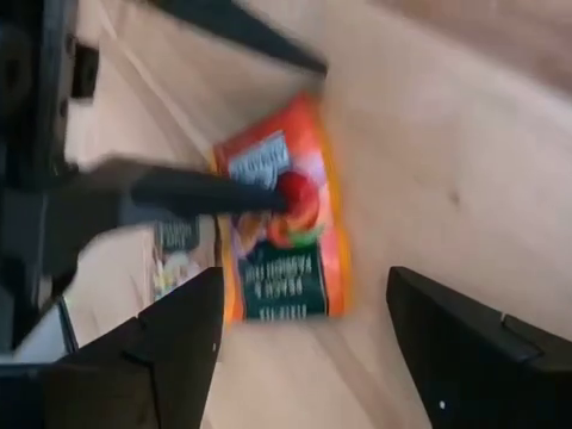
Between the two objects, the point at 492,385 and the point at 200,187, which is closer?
the point at 492,385

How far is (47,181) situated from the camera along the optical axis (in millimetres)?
134

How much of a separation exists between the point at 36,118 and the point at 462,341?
0.140 meters

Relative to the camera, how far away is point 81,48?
0.477 ft

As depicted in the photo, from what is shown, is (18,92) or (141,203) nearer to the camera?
(18,92)

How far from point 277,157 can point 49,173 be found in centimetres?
8.2

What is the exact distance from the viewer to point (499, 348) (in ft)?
0.207

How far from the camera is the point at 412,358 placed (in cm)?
9.3

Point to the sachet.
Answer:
(281, 227)

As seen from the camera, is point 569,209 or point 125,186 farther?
point 125,186

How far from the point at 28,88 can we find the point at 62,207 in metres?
0.041

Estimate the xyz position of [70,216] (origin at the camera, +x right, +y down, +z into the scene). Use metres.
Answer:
(-0.079, 0.001, 0.139)

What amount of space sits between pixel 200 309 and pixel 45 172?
0.298 feet

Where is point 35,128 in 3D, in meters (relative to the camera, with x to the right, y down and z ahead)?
(-0.084, -0.029, 0.127)

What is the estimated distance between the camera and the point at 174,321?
72mm

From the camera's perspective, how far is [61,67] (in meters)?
0.127

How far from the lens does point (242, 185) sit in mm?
154

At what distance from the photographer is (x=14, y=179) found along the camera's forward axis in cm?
13.0
